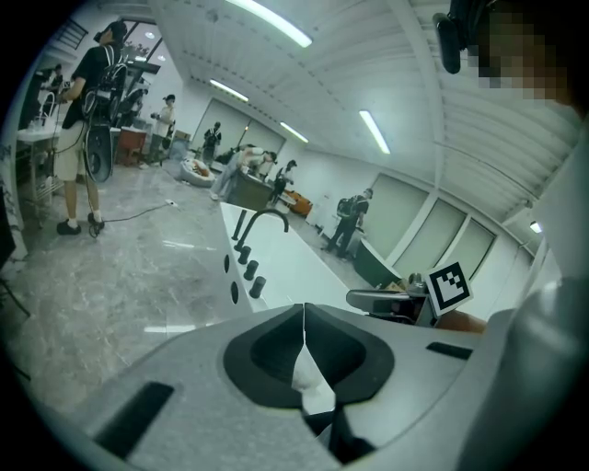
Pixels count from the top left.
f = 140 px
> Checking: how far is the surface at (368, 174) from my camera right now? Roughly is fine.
Roughly 371 cm
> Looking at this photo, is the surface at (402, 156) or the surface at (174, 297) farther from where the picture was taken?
The surface at (402, 156)
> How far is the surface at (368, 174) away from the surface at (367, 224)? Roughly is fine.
Roughly 152 cm
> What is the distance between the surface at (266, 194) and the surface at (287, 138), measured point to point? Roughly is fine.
Roughly 454 cm
